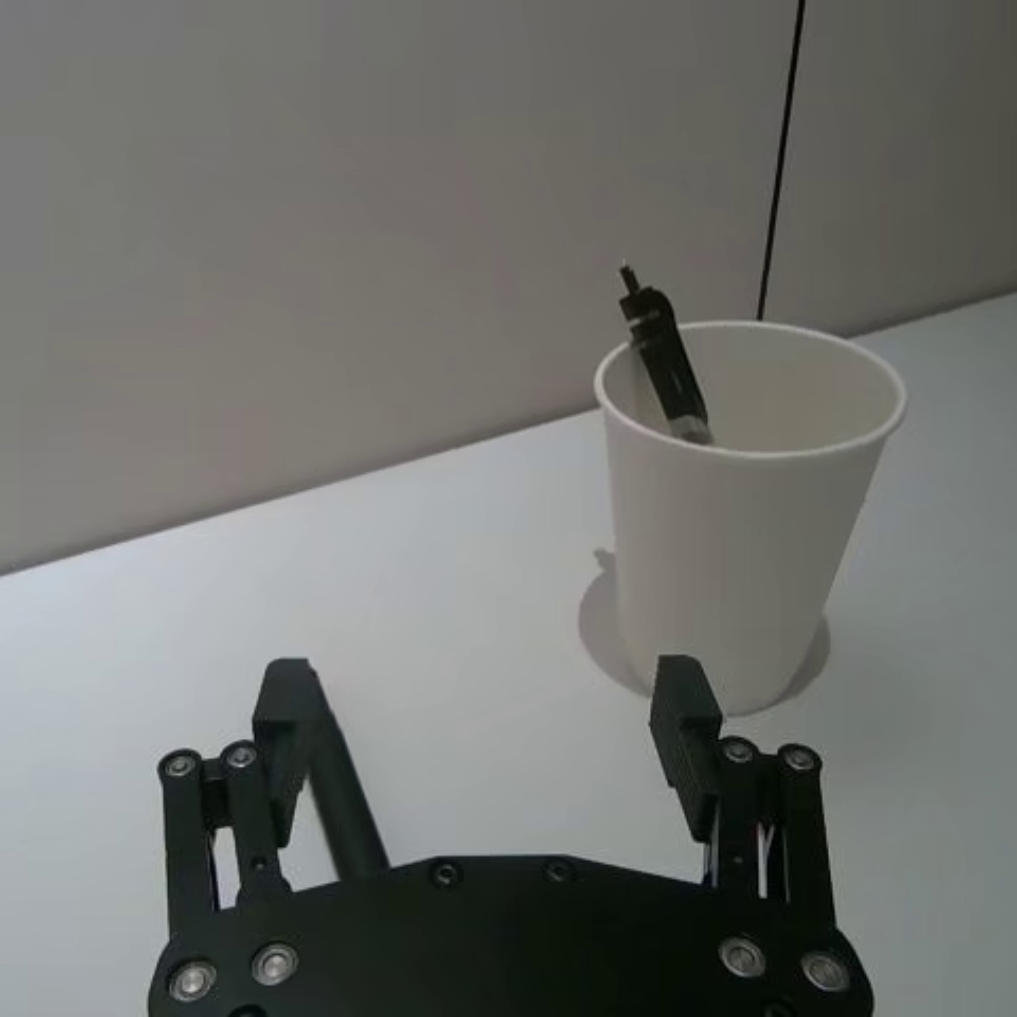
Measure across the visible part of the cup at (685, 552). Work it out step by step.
Real size ~ 13.0 cm
Edge pixels: (636, 675), (777, 325)
Apparent size = sqrt((777 - 636)**2 + (675 - 325)**2) = 377 px
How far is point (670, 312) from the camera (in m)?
0.272
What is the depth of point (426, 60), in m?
0.353
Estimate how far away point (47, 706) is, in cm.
32.1
